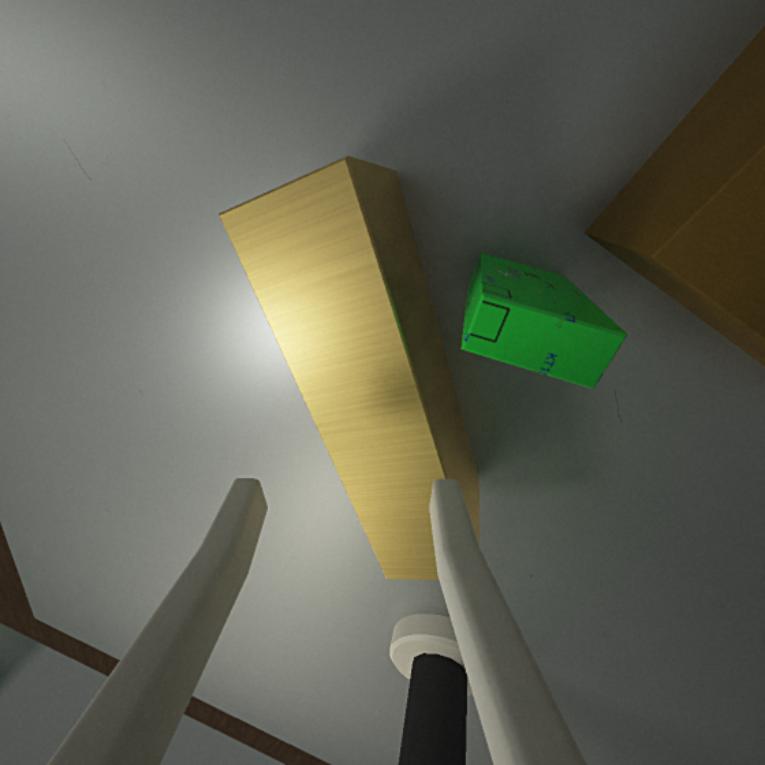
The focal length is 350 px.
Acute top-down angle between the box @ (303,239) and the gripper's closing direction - 71°
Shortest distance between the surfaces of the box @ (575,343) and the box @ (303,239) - 0.02 meters
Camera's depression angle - 59°
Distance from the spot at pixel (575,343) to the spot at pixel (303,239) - 0.09 meters
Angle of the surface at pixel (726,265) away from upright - 90°
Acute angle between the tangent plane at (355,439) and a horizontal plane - 0°
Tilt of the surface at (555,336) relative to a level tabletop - 0°
